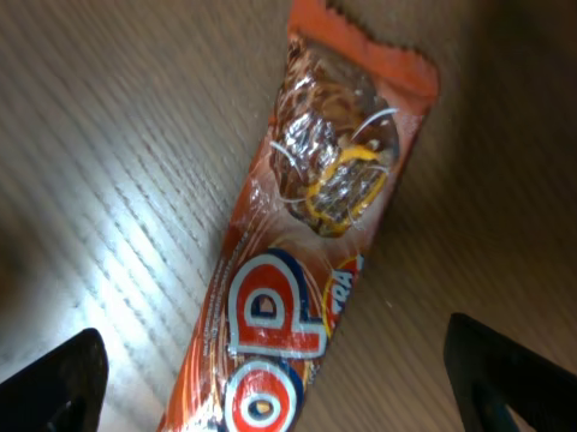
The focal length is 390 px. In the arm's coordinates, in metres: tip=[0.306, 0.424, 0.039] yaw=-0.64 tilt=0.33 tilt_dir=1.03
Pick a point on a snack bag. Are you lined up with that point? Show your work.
Snack bag: at (360, 85)
Spot straight below the gripper: (267, 320)
Gap right in the image ~ 0.026 m
Gap up in the image ~ 0.069 m
Image right, in the arm's axes = (cos(yaw), sin(yaw)) = (cos(-0.64), sin(-0.64)) = (0.802, -0.597)
Image up, in the arm's axes = (-sin(yaw), cos(yaw)) = (0.597, 0.802)
Move = gap right * image right + gap up * image up = 0.026 * (0.802, -0.597) + 0.069 * (0.597, 0.802) = (0.062, 0.040) m
Goal = tip + move = (0.306, 0.424) + (0.062, 0.040) = (0.368, 0.464) m
Distance to move = sqrt(0.062**2 + 0.040**2) = 0.074 m
Lined up (within 0.02 m)? 0.074 >= 0.02, so no
